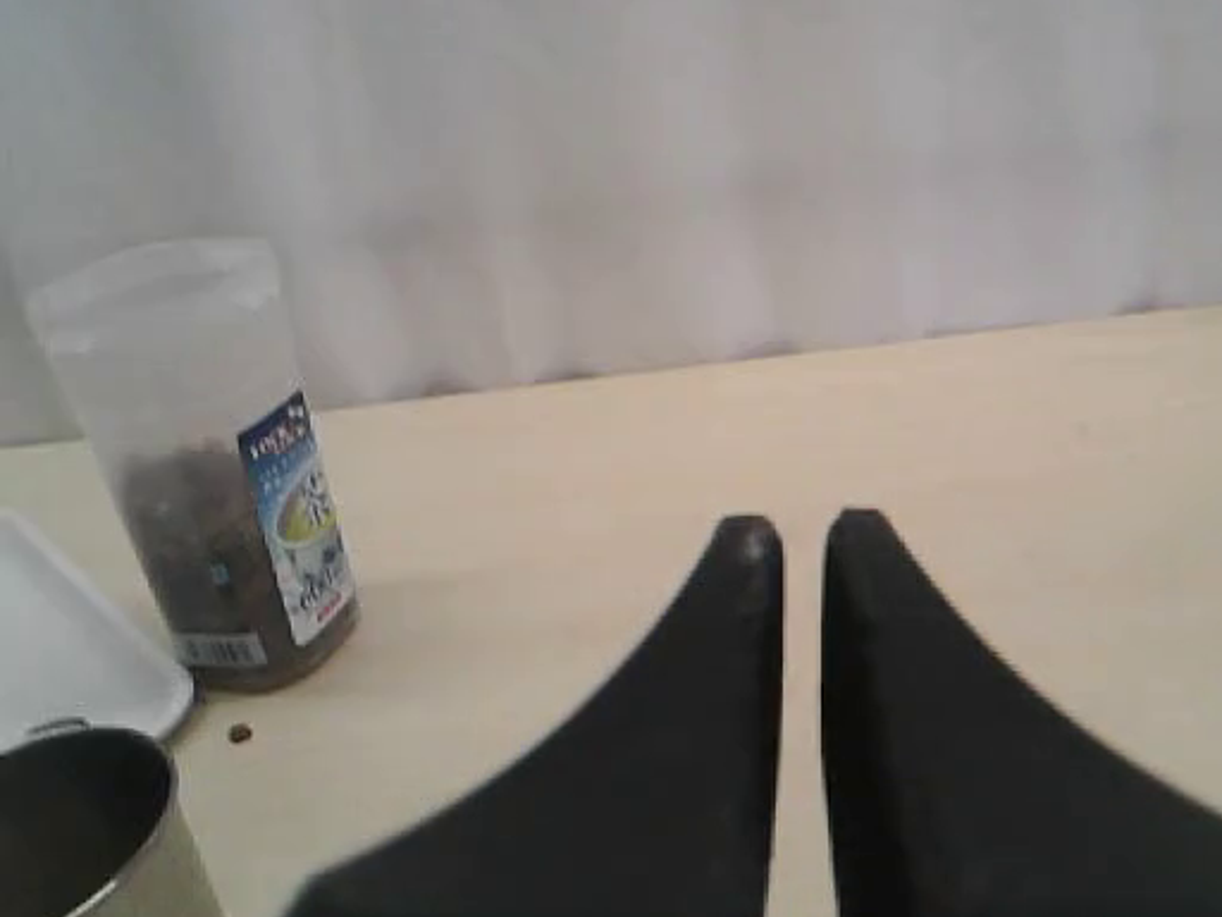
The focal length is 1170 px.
Let me know the length of the container. In centimetres, please. Return JSON.
Answer:
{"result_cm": 18.1}
Can you tell me whether the empty mug or the container is closer to the camera? Return JSON.
Answer:
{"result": "empty mug"}
